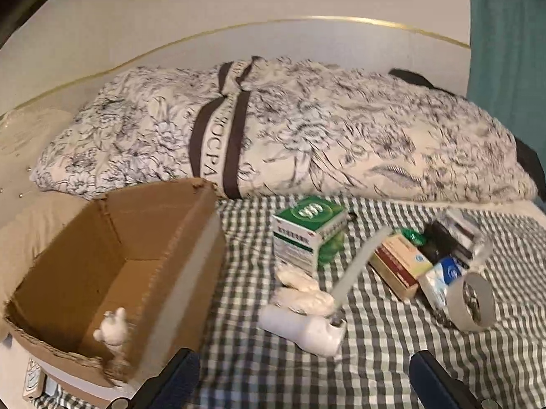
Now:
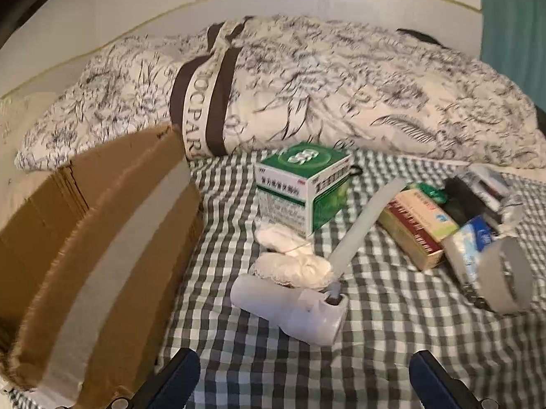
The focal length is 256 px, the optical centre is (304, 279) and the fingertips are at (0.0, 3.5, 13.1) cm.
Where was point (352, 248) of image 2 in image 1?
[348, 284]
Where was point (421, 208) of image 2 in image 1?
[403, 251]
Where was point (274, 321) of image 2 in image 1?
[292, 339]
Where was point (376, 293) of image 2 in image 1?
[367, 318]
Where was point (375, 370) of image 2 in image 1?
[366, 374]
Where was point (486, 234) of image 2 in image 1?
[454, 270]
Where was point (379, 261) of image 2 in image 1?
[369, 294]
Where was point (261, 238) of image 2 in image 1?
[281, 278]
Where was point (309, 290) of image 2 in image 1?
[318, 316]
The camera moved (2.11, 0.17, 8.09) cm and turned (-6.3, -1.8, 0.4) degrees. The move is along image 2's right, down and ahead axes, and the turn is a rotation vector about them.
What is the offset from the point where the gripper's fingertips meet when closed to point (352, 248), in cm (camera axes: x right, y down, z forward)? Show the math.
Same point in image 1: (348, 284)
Lens distortion: small
Without the rotation = (348, 284) rotated by (6.3, 1.8, -0.4) degrees = (356, 255)
Disparity in y = 255 − 248 = 7 px, too small to triangulate
Estimated depth ≈ 26.5 cm
Right of the camera = (x − centre x) × depth ÷ focal length = (352 − 304) × 26.5 ÷ 256 = 5.0 cm
Down from the camera = (y − centre y) × depth ÷ focal length = (248 − 279) × 26.5 ÷ 256 = -3.2 cm
Offset = (right, down, depth) − fingertips = (5.0, -3.2, 26.5) − (0.0, 3.5, 13.1) = (5.0, -6.7, 13.4) cm
If I closed now, would that point be between the fingertips? no
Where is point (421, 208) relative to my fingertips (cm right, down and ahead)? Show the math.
Same point in image 1: (403, 251)
Lens distortion: too large to triangulate
Estimated depth ≈ 27.9 cm
Right of the camera ≈ 14.2 cm
Down from the camera ≈ -8.6 cm
Offset = (right, down, depth) − fingertips = (14.2, -8.6, 27.9) − (0.0, 3.5, 13.1) = (14.2, -12.1, 14.8) cm
If I closed now, would that point be between the fingertips? no
